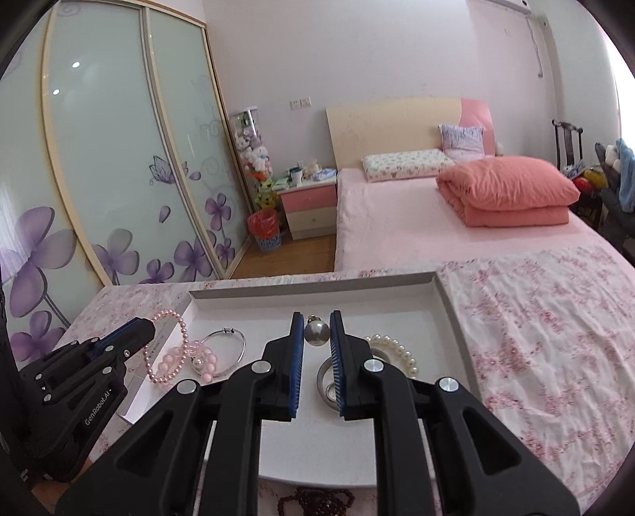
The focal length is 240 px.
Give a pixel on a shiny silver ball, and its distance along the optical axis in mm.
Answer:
(316, 332), 117 mm

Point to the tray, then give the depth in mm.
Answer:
[443, 303], 222 mm

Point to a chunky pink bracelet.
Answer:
[187,359]

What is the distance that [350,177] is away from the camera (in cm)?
173.6

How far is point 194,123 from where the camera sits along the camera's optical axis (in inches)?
56.05

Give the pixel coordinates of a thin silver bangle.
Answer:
(230, 345)

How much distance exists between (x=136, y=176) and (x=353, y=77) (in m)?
1.74

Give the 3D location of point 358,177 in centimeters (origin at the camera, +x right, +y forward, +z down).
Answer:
(30.3, 171.2, -58.8)

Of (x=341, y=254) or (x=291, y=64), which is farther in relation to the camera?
(x=291, y=64)

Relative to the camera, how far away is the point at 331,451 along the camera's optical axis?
0.14 meters

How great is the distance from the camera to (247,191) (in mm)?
2196

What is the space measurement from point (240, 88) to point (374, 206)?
5.318 ft

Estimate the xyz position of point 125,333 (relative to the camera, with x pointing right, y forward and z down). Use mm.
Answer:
(-135, 127, 53)

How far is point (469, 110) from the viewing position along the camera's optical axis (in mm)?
1516

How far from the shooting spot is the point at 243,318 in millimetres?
291

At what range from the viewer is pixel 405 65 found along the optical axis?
1.47m

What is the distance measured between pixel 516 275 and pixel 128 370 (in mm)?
543

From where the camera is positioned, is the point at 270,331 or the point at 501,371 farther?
the point at 270,331

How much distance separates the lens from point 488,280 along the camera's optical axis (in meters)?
0.26

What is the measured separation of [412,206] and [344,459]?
3.976ft

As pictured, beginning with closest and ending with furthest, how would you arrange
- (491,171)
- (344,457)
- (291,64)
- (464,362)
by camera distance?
(344,457) < (464,362) < (491,171) < (291,64)
